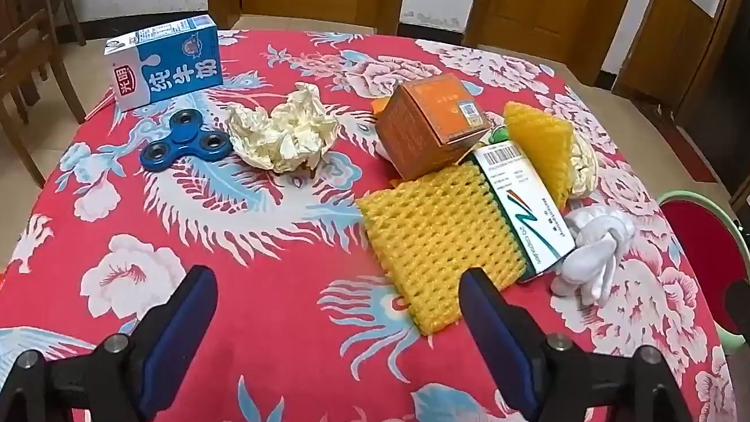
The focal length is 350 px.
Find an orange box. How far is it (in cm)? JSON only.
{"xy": [431, 126], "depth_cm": 18.1}
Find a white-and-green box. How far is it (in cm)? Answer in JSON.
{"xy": [526, 209], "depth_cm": 19.9}
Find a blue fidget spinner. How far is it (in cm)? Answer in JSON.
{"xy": [187, 143], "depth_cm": 25.0}
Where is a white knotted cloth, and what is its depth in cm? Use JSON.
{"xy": [597, 249], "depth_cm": 17.0}
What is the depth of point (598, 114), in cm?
153.8
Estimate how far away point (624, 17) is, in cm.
142.9
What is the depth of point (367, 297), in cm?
18.7
